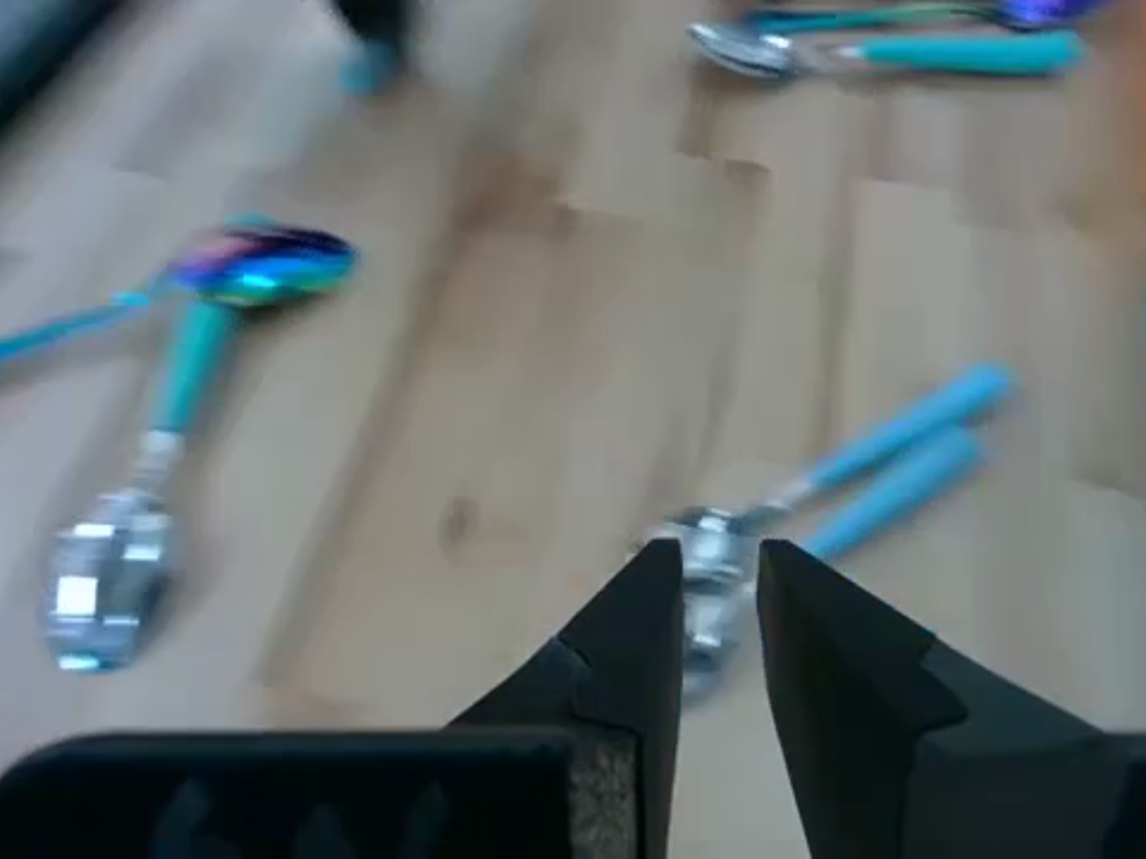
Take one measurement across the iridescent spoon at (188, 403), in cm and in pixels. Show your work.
Real size: about 17.7 cm
Opposite edges: (52, 649), (286, 228)
Size in pixels = sqrt((286 - 52)^2 + (649 - 228)^2) = 482 px
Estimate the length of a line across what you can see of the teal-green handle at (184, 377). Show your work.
Real size: about 5.4 cm
Opposite edges: (162, 427), (218, 304)
Size in pixels = sqrt((218 - 162)^2 + (427 - 304)^2) = 135 px
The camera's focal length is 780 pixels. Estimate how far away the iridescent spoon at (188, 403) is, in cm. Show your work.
Depth = focal length * real size / size in pixels = 780 * 17.7 / 482 = 28.6 cm
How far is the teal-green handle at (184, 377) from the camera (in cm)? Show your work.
Depth = focal length * real size / size in pixels = 780 * 5.4 / 135 = 31.2 cm
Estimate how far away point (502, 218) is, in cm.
34.3
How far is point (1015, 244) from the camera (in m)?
0.333
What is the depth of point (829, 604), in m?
0.083
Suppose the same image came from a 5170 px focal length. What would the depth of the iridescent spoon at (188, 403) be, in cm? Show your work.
Depth = focal length * real size / size in pixels = 5170 * 17.7 / 482 = 189.9 cm
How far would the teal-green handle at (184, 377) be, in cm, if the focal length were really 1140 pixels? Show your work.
Depth = focal length * real size / size in pixels = 1140 * 5.4 / 135 = 45.6 cm
